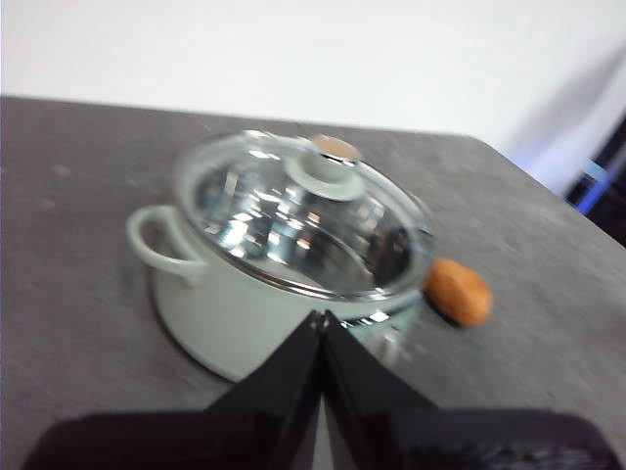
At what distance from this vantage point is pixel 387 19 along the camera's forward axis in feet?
2.842

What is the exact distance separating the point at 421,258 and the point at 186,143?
0.449m

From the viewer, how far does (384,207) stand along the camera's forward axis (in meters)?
0.473

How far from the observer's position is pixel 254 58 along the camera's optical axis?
79.6 centimetres

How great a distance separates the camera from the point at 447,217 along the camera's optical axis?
0.761 metres

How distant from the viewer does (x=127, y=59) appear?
0.701 meters

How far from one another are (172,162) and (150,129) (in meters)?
0.097

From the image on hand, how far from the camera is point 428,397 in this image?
1.452ft

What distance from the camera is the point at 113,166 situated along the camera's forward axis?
1.937 feet

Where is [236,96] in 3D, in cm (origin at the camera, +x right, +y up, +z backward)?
(-15.6, 25.9, -82.9)

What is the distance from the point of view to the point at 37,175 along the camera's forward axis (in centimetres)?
53.0

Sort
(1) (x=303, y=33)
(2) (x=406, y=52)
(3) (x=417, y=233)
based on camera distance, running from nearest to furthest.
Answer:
(3) (x=417, y=233), (1) (x=303, y=33), (2) (x=406, y=52)

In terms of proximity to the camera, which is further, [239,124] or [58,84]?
[239,124]

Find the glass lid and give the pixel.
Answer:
(298, 220)

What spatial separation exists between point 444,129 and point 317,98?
1.327 ft

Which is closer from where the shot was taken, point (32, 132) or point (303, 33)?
point (32, 132)

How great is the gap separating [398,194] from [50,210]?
0.381m

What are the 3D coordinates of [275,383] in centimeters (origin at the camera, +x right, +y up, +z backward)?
(-0.9, -2.9, -8.8)
